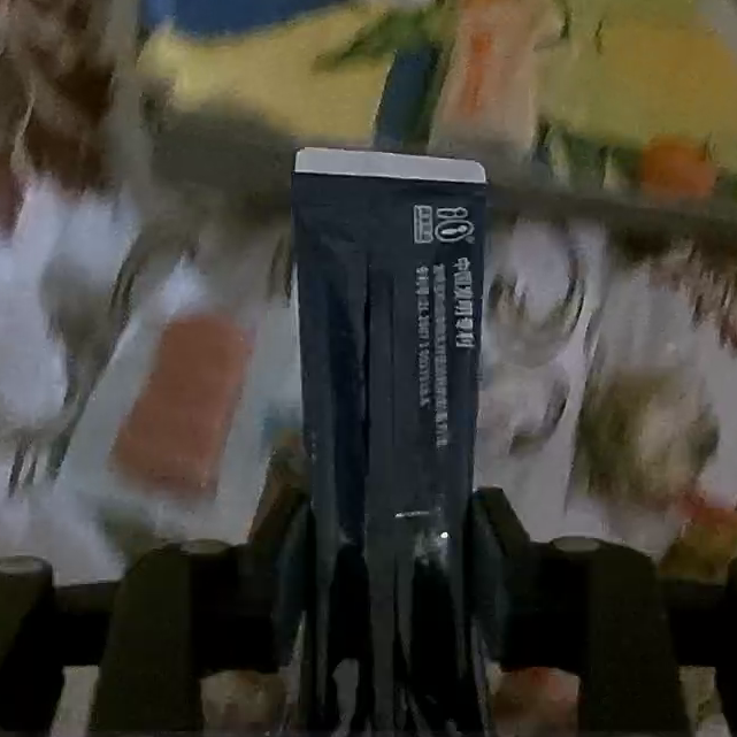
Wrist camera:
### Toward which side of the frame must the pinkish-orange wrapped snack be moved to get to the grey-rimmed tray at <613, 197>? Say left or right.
right

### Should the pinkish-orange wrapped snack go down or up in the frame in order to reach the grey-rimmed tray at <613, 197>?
up

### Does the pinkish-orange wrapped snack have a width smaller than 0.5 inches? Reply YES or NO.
NO

